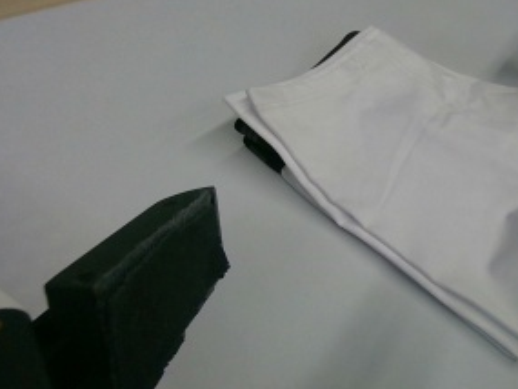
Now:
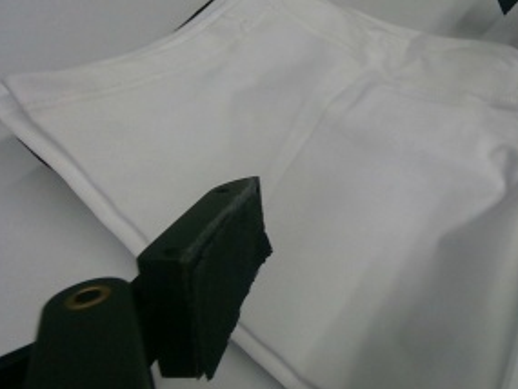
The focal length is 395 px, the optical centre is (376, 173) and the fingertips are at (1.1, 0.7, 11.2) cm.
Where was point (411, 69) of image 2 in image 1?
[475, 105]
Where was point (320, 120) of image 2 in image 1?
[422, 134]
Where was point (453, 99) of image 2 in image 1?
[507, 127]
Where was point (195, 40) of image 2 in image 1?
[333, 74]
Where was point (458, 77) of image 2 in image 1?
[510, 112]
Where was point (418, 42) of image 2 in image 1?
[477, 86]
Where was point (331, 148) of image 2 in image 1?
[431, 153]
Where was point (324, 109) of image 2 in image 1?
[424, 127]
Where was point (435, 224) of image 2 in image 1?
[503, 205]
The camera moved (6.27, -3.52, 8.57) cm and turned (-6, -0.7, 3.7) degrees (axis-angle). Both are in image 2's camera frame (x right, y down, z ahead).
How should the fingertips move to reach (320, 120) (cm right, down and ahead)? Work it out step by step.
Same point in image 1: (422, 134)
Lens distortion: small
With the camera's turn undone = (422, 134) rotated by (6, 0.7, -3.7) degrees = (424, 88)
Shift in x = 424 − 320 = 104 px
Pixels from centre = 424 − 376 = 48 px
Depth = (focal length × move right − pixels from centre × move ahead) ÷ shift = (395 × 6.27 − 48 × 8.57) ÷ 104 = (2476.65 − 411.36) ÷ 104 = 2065.29 ÷ 104 = 19.9 cm
Right of the camera = (x − centre x) × depth ÷ focal length = (320 − 376) × 19.9 ÷ 395 = -2.8 cm
Down from the camera = (y − centre y) × depth ÷ focal length = (120 − 173) × 19.9 ÷ 395 = -2.7 cm
Offset = (right, down, depth) − fingertips = (-2.8, -2.7, 19.9) − (1.1, 0.7, 11.2) = (-3.9, -3.4, 8.7) cm
Is that point where the fingertips would close? no
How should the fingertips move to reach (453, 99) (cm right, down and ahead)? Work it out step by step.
Same point in image 1: (507, 127)
Lens distortion: small
With the camera's turn undone = (507, 127) rotated by (6, 0.7, -3.7) degrees = (510, 75)
Shift in x = 510 − 453 = 57 px
Pixels from centre = 510 − 376 = 134 px
Depth = (focal length × move right − pixels from centre × move ahead) ÷ shift = (395 × 6.27 − 134 × 8.57) ÷ 57 = (2476.65 − 1148.38) ÷ 57 = 1328.27 ÷ 57 = 23.3 cm
Right of the camera = (x − centre x) × depth ÷ focal length = (453 − 376) × 23.3 ÷ 395 = 4.5 cm
Down from the camera = (y − centre y) × depth ÷ focal length = (99 − 173) × 23.3 ÷ 395 = -4.4 cm
Offset = (right, down, depth) − fingertips = (4.5, -4.4, 23.3) − (1.1, 0.7, 11.2) = (3.4, -5.1, 12.1) cm
Is that point where the fingertips would close? no
